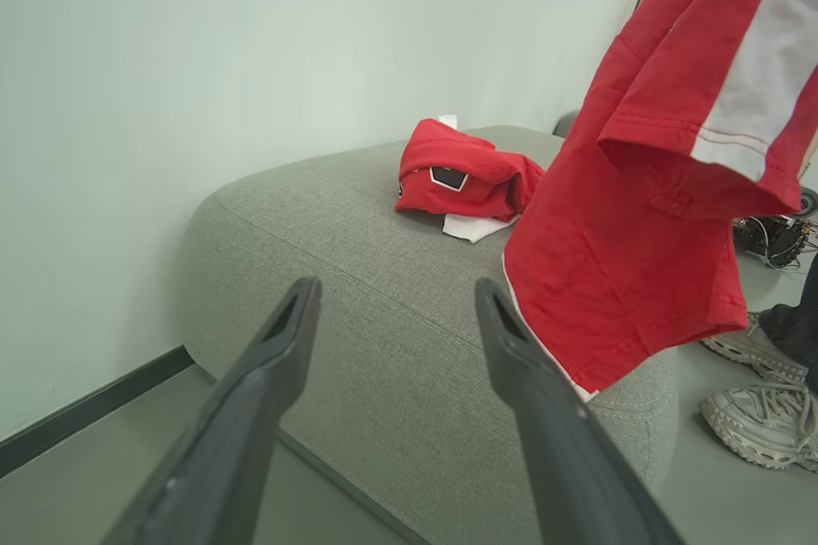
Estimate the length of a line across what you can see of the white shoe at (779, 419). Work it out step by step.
Physical size ≈ 14.7 cm
Edge pixels: (774, 468), (784, 383)
Size in pixels = √((784 - 774)² + (468 - 383)²) = 86 px
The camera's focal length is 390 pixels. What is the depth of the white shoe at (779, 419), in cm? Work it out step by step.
Depth = focal length × physical size / size in pixels = 390 × 14.7 / 86 = 66.7 cm
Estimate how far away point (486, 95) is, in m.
1.104
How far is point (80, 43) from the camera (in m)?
0.330
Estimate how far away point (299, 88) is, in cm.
56.2
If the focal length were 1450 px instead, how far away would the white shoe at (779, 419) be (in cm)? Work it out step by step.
Depth = focal length × physical size / size in pixels = 1450 × 14.7 / 86 = 247.8 cm
